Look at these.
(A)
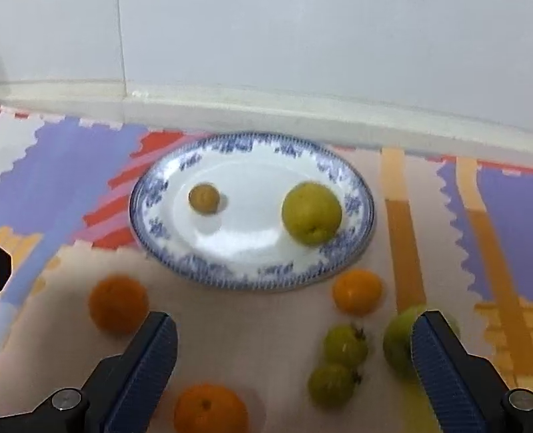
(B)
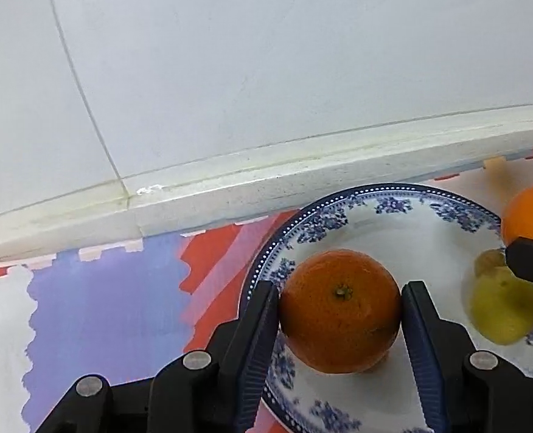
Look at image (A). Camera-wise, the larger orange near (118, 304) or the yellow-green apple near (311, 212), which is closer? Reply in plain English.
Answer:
The larger orange is in front.
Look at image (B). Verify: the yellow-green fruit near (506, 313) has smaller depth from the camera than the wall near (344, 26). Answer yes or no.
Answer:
Yes.
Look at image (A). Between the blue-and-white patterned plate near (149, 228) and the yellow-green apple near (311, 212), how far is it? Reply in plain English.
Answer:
My estimate is 5 inches.
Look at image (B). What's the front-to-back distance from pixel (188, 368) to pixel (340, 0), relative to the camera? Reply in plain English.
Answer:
My estimate is 5 inches.
